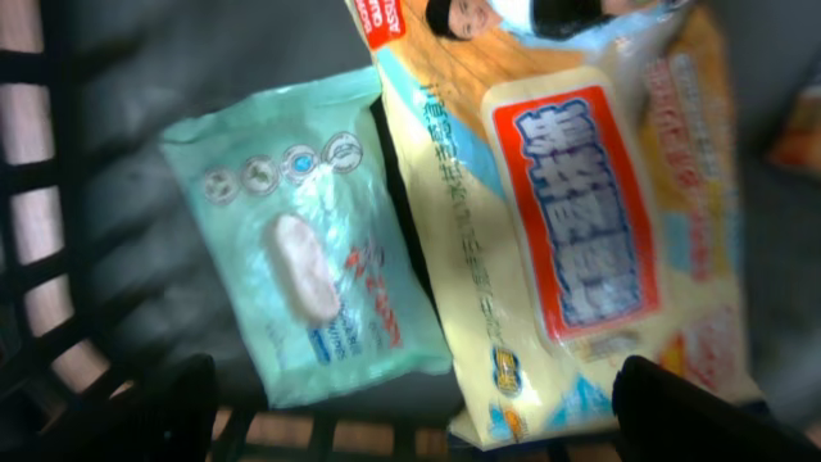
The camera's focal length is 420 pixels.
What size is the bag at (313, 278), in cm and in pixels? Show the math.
True size ≈ 11.7 cm
Edges: (265, 93), (343, 393)
Size in pixels = √((343 - 265)² + (393 - 93)²) = 310 px
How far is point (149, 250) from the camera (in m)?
0.177
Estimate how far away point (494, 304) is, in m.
0.148
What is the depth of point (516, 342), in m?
0.151
